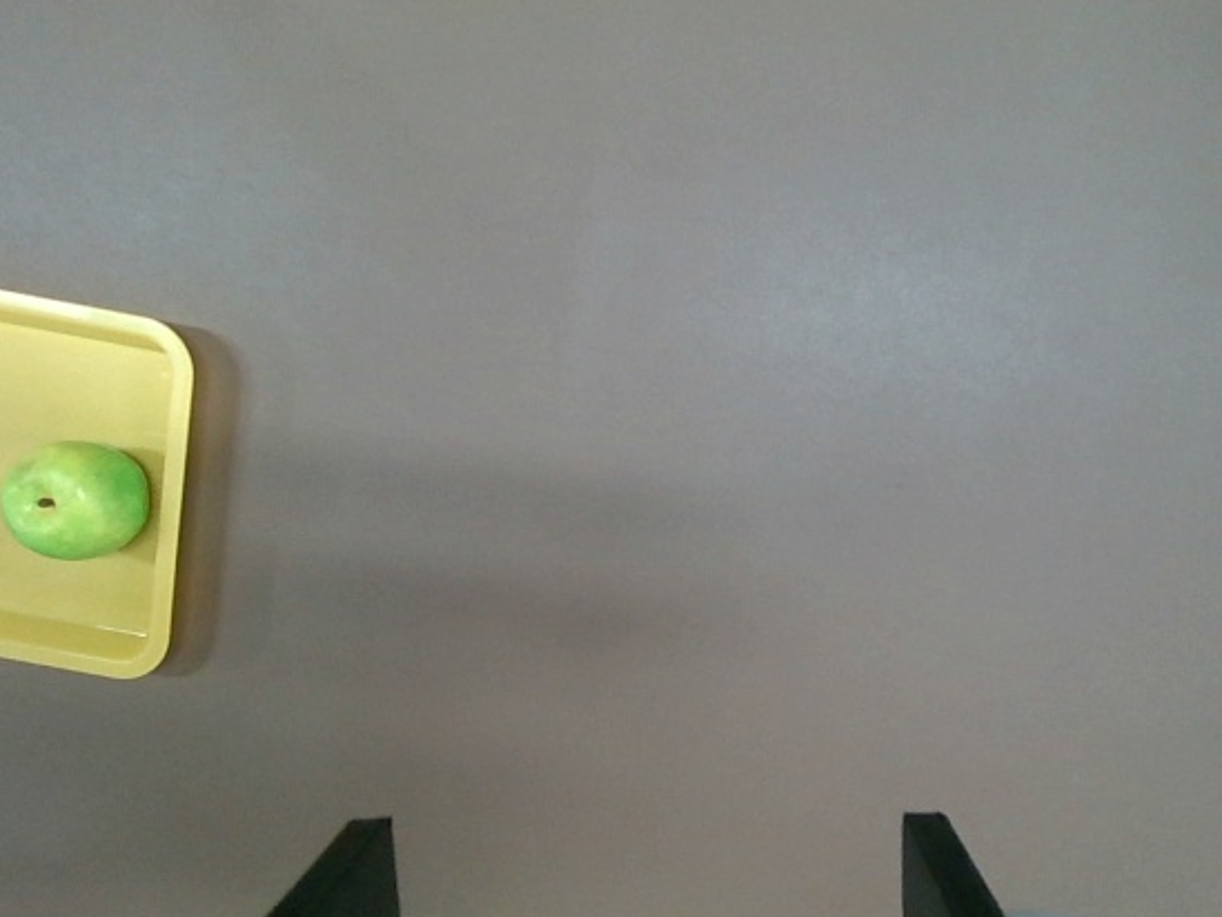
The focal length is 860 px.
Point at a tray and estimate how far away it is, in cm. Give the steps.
Pixel: (94, 375)
Edge pixels: (91, 308), (91, 673)
Apparent span = 673 - 308 = 365 px
Real span ~ 26.3 cm
Distance from the camera = focal length * real span / apparent span = 860 * 26.3 / 365 = 62.0 cm
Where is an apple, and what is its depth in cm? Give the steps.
Pixel: (74, 501)
Edge pixels: (75, 441), (75, 559)
Apparent span = 559 - 441 = 118 px
Real span ~ 8.0 cm
Distance from the camera = focal length * real span / apparent span = 860 * 8.0 / 118 = 58.3 cm
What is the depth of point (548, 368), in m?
0.611
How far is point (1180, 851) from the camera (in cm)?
65.6
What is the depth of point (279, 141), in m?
0.591
